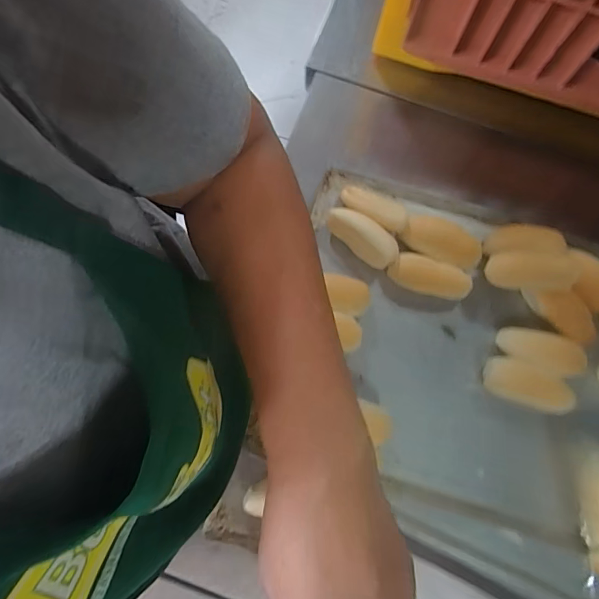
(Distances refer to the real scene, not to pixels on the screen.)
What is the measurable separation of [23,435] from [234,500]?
1.007 ft

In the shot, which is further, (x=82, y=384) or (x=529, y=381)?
(x=529, y=381)

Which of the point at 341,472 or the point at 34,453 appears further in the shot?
the point at 341,472

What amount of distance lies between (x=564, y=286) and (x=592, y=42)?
23.8 centimetres

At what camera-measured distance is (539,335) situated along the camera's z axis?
431 mm

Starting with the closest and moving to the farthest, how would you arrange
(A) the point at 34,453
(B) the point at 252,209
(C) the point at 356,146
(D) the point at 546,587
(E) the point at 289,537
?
(A) the point at 34,453 < (E) the point at 289,537 < (B) the point at 252,209 < (D) the point at 546,587 < (C) the point at 356,146

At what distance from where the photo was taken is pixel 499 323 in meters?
0.46

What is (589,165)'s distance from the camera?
1.804 feet

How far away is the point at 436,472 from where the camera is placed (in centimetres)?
42.1

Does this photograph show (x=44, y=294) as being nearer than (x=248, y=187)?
Yes

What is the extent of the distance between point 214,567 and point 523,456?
333 millimetres

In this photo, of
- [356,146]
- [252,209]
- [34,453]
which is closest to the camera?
[34,453]

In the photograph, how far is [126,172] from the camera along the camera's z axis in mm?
184

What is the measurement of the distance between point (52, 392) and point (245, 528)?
0.33 m

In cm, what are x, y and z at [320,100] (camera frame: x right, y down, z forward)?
(2.8, -26.7, 54.9)

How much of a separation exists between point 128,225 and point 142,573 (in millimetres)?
212

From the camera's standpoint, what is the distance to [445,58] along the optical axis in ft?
1.53

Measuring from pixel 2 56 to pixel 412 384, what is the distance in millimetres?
416

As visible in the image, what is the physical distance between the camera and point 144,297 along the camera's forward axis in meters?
0.20

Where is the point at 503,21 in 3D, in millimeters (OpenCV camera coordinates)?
(203, -277, 409)

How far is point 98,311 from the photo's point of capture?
0.543 ft

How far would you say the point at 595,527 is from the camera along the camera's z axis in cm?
38.0

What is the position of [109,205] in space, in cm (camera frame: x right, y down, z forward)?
(-7.8, -3.9, 16.8)
